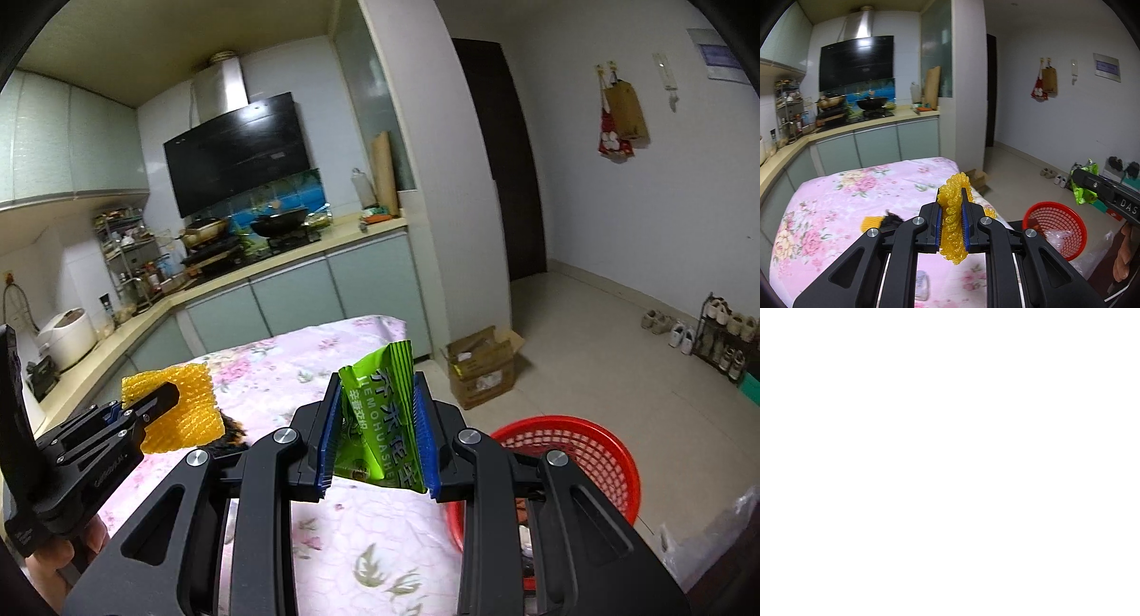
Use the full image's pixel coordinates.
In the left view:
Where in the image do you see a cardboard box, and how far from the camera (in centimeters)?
(480,369), 111.3 centimeters

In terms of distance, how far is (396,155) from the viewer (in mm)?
1092

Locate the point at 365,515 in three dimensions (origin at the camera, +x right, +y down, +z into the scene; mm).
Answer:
(-11, 192, 227)

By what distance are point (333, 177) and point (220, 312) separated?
3.363ft

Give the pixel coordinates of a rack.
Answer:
(722, 332)

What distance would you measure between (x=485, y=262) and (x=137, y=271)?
1.75 m

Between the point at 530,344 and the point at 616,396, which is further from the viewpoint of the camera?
the point at 530,344

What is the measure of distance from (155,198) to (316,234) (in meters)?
1.16

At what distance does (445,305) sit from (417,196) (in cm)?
44.4

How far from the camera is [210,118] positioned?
1.25m

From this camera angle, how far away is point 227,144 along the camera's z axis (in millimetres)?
1307

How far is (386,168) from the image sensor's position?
118.9 centimetres

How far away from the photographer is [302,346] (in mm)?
579

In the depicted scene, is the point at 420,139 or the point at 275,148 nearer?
the point at 420,139

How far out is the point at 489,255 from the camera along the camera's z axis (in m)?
1.11

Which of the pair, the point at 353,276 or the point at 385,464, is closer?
the point at 385,464

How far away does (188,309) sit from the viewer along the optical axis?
1.18 m

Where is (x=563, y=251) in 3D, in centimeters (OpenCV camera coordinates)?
(151.8, -49.0, 201.4)

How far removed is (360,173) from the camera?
1.61 m

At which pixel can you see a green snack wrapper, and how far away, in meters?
[385,427], 0.100 meters
